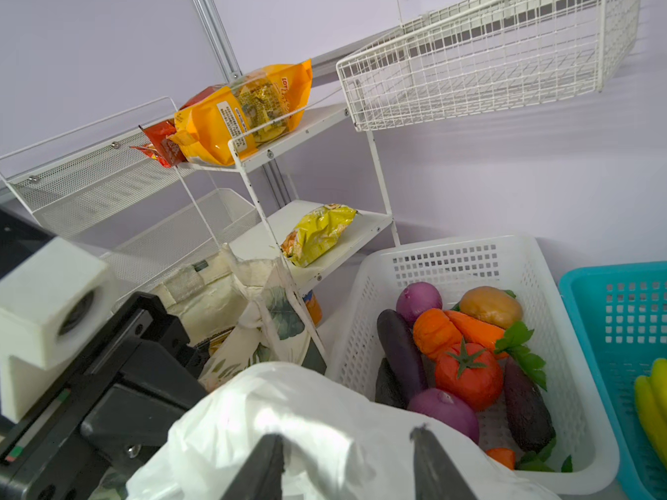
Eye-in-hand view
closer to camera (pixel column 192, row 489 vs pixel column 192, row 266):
pixel column 192, row 489
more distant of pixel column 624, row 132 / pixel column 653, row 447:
pixel column 624, row 132
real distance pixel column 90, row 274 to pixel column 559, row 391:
40.0 centimetres
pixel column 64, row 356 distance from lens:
12.2 centimetres
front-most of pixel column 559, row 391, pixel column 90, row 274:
pixel column 90, row 274
